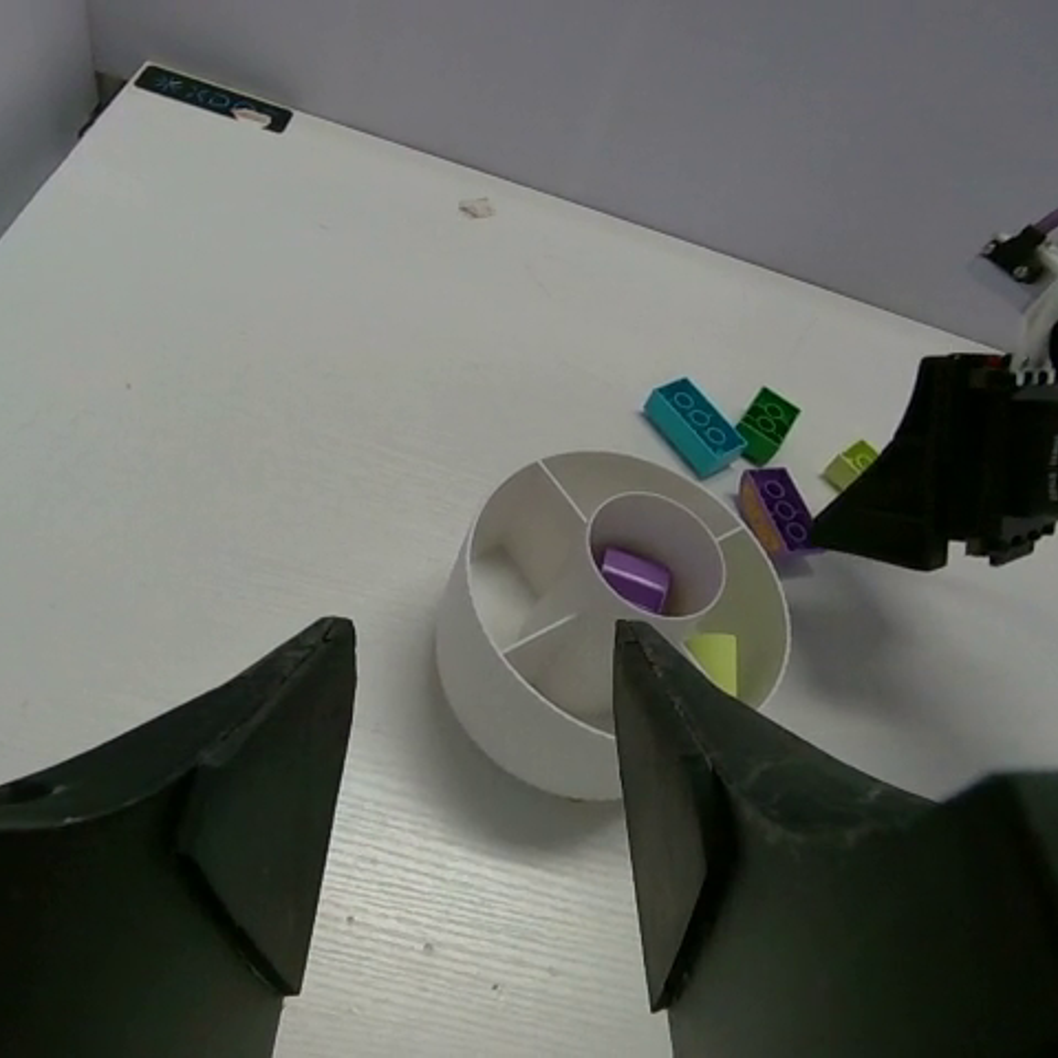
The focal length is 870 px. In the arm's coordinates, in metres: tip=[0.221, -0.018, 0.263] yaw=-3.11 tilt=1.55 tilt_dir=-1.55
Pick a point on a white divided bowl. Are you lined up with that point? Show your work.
White divided bowl: at (552, 512)
Spot straight below the gripper: (304, 954)
Offset right in the picture ≈ 0.078 m
Offset up in the picture ≈ 0.179 m
Picture right, in the arm's axes = (cos(yaw), sin(yaw)) = (cos(-3.11), sin(-3.11)) = (-1.000, -0.032)
Picture up, in the arm's axes = (-sin(yaw), cos(yaw)) = (0.032, -1.000)
Move = offset right × picture right + offset up × picture up = 0.078 × (-1.000, -0.032) + 0.179 × (0.032, -1.000) = (-0.072, -0.181) m
Target = tip + move = (0.221, -0.018) + (-0.072, -0.181) = (0.149, -0.199) m
Distance to move = √((-0.072)² + (-0.181)²) = 0.195 m
Lined up (within 0.02 m)? 0.195 ≥ 0.02, so no
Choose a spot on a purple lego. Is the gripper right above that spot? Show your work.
Purple lego: at (772, 505)
Spot straight below the gripper: (304, 954)
Offset right in the picture ≈ 0.245 m
Offset up in the picture ≈ 0.266 m
Picture right, in the arm's axes = (cos(yaw), sin(yaw)) = (cos(-3.11), sin(-3.11)) = (-1.000, -0.032)
Picture up, in the arm's axes = (-sin(yaw), cos(yaw)) = (0.032, -1.000)
Move = offset right × picture right + offset up × picture up = 0.245 × (-1.000, -0.032) + 0.266 × (0.032, -1.000) = (-0.236, -0.274) m
Target = tip + move = (0.221, -0.018) + (-0.236, -0.274) = (-0.015, -0.292) m
Distance to move = √((-0.236)² + (-0.274)²) = 0.362 m
Lined up (within 0.02 m)? 0.362 ≥ 0.02, so no
